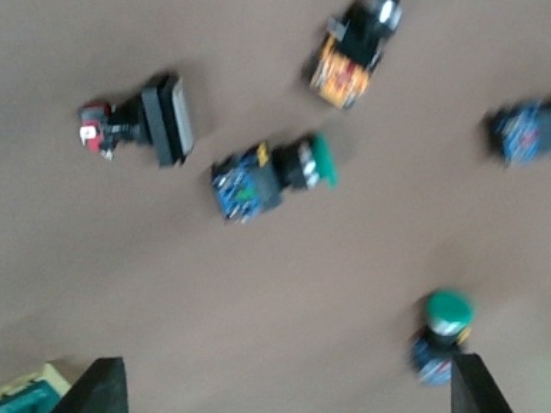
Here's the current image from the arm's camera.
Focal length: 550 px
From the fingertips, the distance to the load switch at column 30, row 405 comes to 0.313m.
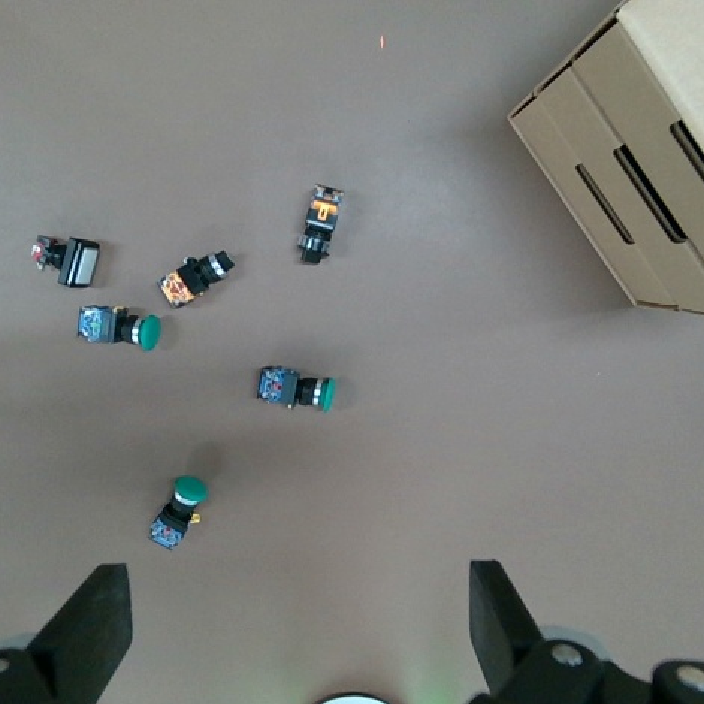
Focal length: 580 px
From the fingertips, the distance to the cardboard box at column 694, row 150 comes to 0.358m.
